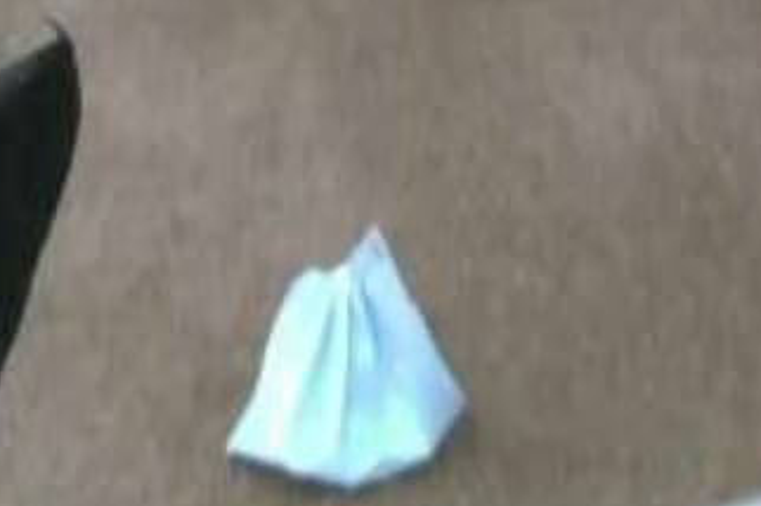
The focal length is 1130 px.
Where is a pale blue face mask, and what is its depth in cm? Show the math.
Position in the image: (355, 403)
Opposite edges: (273, 330), (463, 403)
Size in pixels = √((463 - 273)² + (403 - 330)²) = 204 px
Real size ≈ 10.4 cm
Depth = focal length · real size / size in pixels = 1130 · 10.4 / 204 = 57.6 cm
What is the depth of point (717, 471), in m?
0.529
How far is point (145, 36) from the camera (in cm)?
79.0
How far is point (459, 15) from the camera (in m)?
0.774
